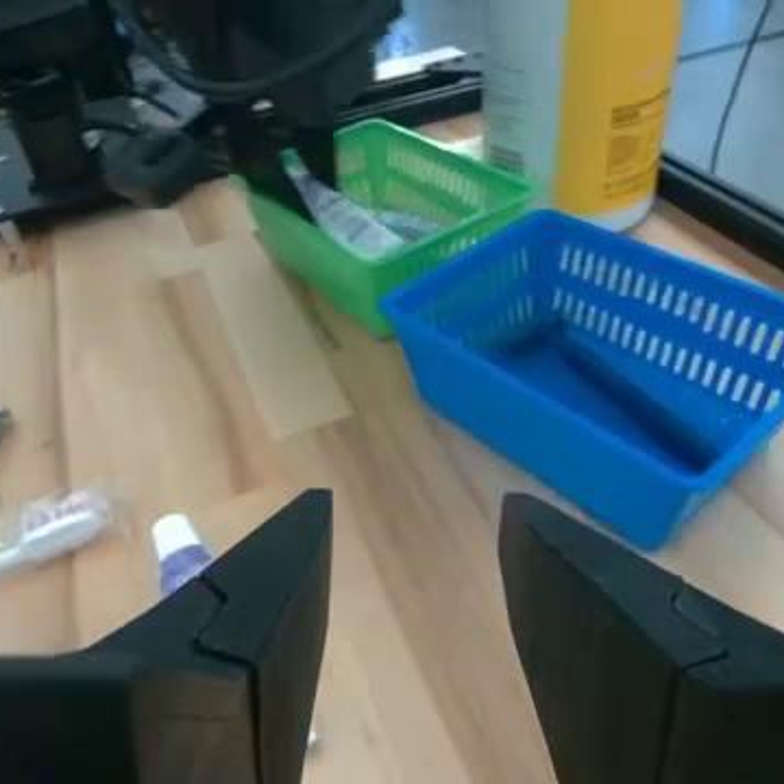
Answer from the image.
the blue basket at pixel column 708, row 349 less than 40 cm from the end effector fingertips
Yes
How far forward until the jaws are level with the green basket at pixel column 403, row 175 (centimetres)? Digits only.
38
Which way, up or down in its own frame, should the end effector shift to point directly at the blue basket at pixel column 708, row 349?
down
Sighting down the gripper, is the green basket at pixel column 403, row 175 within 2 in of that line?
Yes
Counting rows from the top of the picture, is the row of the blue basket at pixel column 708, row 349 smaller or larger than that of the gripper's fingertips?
Smaller
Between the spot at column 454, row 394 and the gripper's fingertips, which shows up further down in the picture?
The gripper's fingertips
